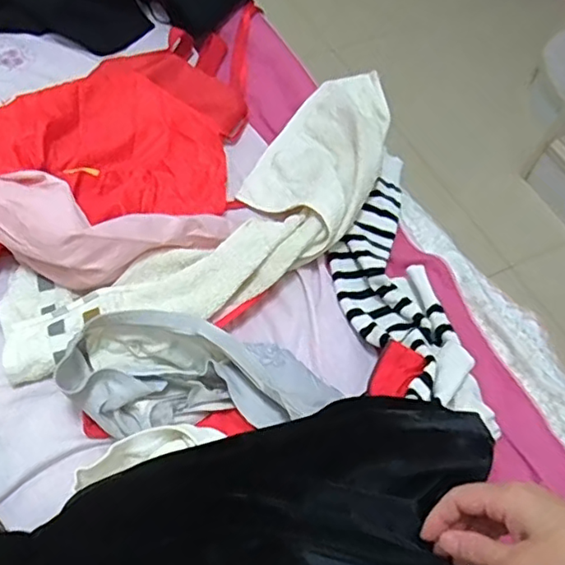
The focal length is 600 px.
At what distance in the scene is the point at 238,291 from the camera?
2.204 feet

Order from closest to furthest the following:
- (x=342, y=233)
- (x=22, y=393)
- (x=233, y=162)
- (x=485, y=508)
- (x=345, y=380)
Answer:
(x=485, y=508)
(x=22, y=393)
(x=345, y=380)
(x=342, y=233)
(x=233, y=162)

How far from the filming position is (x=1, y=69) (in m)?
0.874

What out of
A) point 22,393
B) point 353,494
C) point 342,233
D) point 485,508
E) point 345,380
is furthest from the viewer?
point 342,233

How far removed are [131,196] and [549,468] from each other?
55.2 cm

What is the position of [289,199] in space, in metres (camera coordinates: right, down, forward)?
(0.006, -0.102, 0.765)

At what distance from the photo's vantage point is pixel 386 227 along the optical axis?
769 millimetres

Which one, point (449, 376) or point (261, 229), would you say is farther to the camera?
point (261, 229)

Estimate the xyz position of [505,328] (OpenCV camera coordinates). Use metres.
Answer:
(0.263, 0.058, 0.733)

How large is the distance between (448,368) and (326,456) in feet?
0.669

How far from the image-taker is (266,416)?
54.2cm

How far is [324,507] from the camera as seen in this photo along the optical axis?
0.430 m

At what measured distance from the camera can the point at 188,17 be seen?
934 mm

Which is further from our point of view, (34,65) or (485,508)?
(34,65)

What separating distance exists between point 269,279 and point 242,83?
35.8 centimetres

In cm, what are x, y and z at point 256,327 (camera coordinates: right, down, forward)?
(-3.2, 5.5, 69.6)

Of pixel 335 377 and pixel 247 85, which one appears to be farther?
pixel 247 85

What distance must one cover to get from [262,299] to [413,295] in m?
0.174

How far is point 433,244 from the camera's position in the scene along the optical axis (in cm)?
80.1

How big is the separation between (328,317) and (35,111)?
447mm

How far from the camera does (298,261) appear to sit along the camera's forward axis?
0.723 meters

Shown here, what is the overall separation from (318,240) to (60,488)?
1.285 feet

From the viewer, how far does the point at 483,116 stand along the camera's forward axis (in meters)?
1.762
